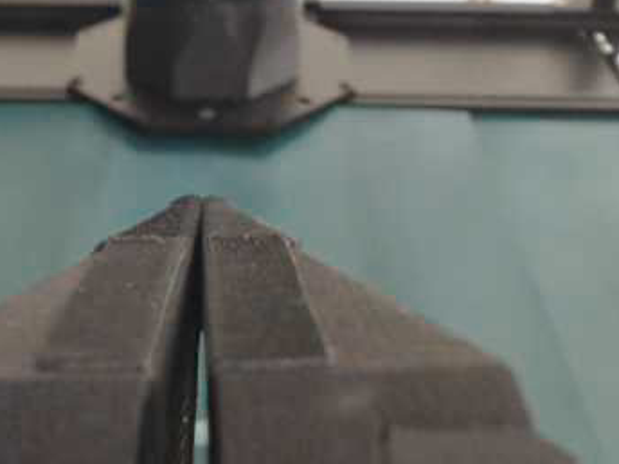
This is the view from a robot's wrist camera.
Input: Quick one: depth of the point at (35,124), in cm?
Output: Around 70.0 cm
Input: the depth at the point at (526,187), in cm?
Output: Around 67.7 cm
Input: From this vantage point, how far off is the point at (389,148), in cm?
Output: Around 70.0 cm
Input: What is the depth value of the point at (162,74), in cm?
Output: Around 70.3 cm
